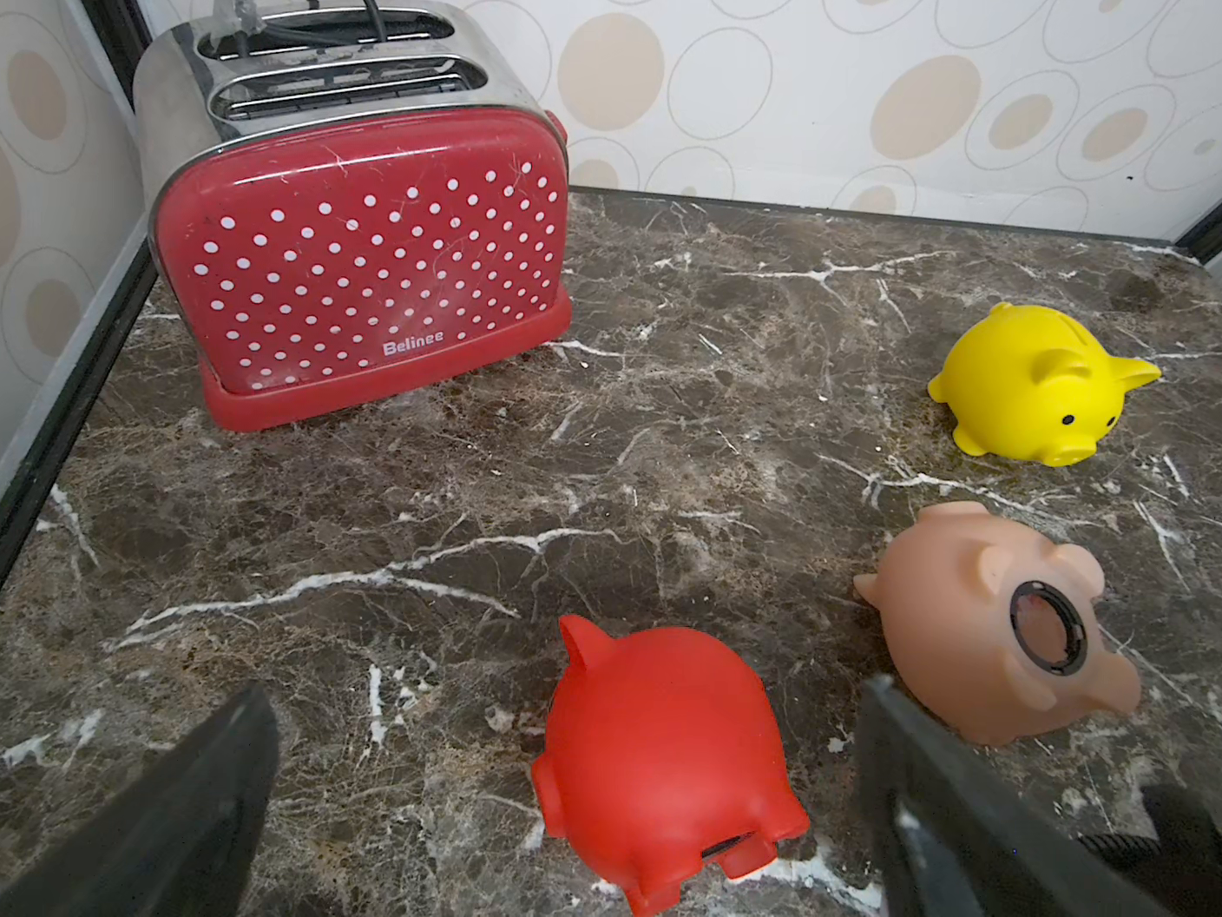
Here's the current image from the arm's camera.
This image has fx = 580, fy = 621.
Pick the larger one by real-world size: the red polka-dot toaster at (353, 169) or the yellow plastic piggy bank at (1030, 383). The red polka-dot toaster
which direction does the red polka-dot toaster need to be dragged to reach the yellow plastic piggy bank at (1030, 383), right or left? Right
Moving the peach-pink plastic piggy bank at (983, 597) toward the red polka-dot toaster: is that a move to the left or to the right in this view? Left
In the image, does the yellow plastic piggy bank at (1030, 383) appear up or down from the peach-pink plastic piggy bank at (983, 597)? Up
